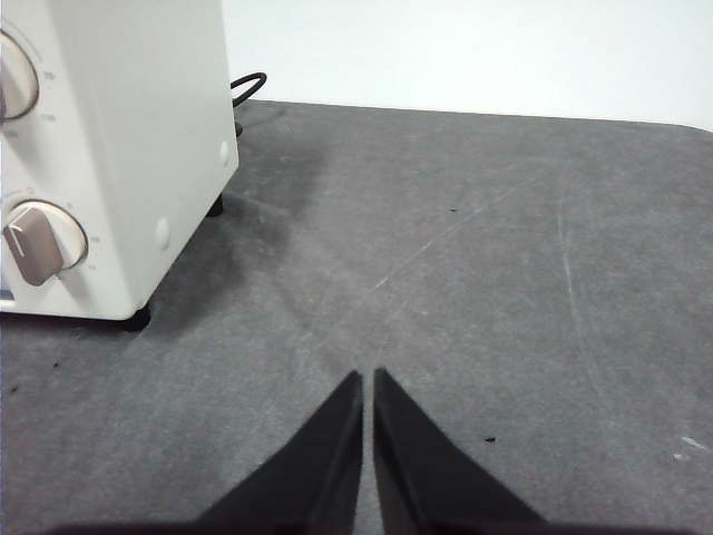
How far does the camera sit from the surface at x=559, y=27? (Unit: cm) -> About 60.9 centimeters.
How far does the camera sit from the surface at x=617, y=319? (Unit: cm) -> About 32.9 centimeters.
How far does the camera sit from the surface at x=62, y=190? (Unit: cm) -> About 22.3 centimeters.
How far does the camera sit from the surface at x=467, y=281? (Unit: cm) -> About 35.7 centimeters.
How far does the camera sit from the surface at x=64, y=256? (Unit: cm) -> About 24.1 centimeters.
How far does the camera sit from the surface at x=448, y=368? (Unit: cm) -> About 28.6 centimeters.
